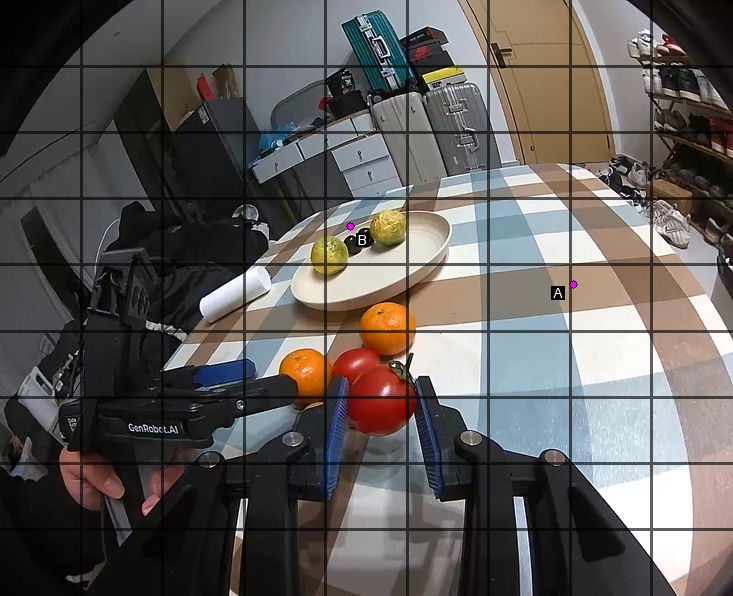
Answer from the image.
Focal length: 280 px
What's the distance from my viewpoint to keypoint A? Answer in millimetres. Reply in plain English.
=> I'd estimate 192 mm.
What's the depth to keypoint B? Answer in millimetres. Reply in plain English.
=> Around 507 mm.
